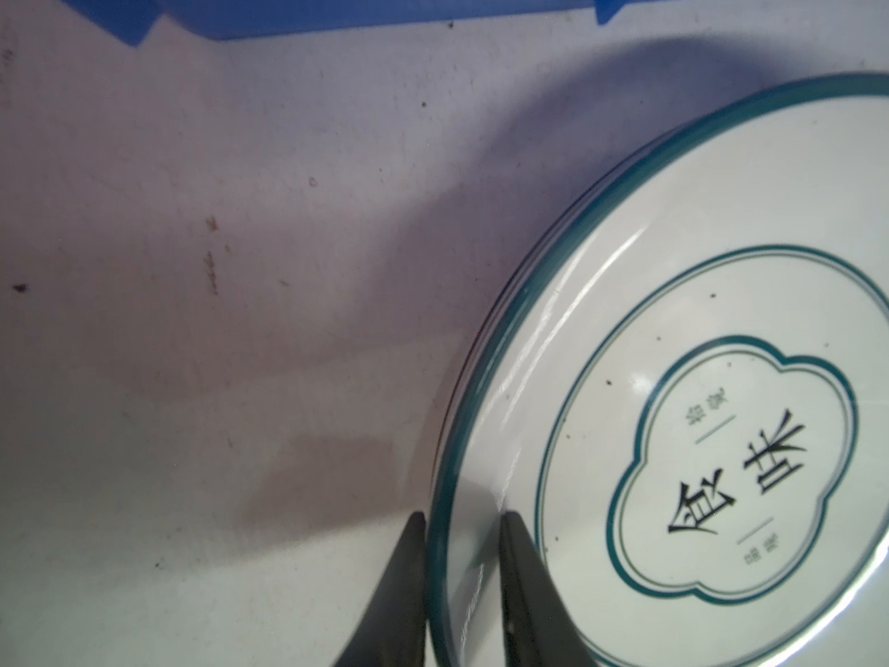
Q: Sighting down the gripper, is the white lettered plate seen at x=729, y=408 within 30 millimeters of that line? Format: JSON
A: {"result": false}
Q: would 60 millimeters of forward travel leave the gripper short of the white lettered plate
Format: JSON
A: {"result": false}
